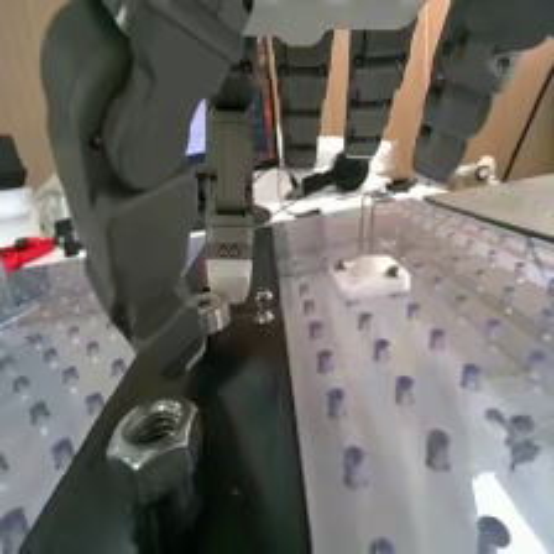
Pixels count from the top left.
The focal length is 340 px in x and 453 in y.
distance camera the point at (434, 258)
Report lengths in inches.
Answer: 8.9 in
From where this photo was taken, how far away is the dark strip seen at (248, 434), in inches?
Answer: 3.9 in
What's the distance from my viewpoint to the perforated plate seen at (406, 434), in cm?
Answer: 10.2 cm
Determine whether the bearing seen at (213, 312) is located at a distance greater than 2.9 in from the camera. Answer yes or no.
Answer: yes
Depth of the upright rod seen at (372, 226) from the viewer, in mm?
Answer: 325 mm
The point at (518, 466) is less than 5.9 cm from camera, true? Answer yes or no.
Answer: no
